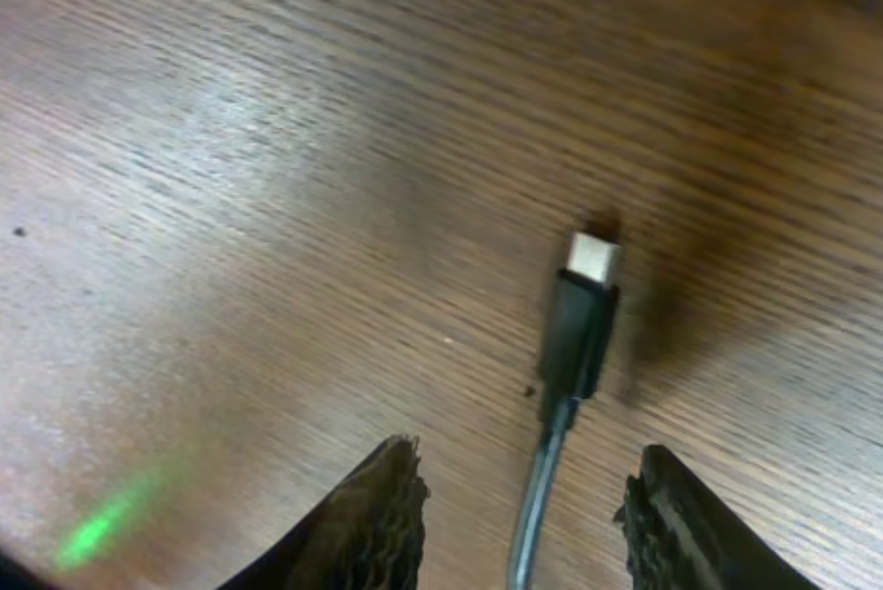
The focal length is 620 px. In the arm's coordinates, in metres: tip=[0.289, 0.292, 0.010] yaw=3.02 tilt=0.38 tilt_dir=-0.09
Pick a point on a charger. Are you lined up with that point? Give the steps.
Charger: at (574, 333)
Going straight down, the gripper lands at: (563, 408)
Error right in the image ≈ 0.002 m
Error up in the image ≈ 0.017 m
Image right, in the arm's axes = (cos(yaw), sin(yaw)) = (cos(3.02), sin(3.02)) = (-0.993, 0.121)
Image up, in the arm's axes = (-sin(yaw), cos(yaw)) = (-0.121, -0.993)
Move = error right · image right + error up · image up = 0.002 · (-0.993, 0.121) + 0.017 · (-0.121, -0.993) = (-0.004, -0.017) m
Target = tip + move = (0.289, 0.292) + (-0.004, -0.017) = (0.285, 0.275) m
Length of the move = √((-0.004)² + (-0.017)²) = 0.017 m
Lined up (within 0.02 m)? 0.017 < 0.02, so yes
